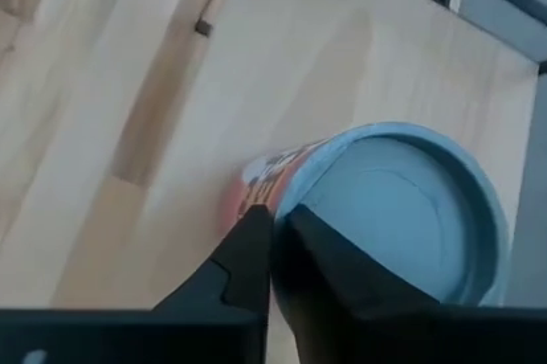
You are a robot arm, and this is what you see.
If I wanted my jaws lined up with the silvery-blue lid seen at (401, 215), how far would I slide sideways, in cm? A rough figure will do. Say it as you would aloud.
right by four centimetres
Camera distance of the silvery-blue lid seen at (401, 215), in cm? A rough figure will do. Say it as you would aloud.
twelve centimetres
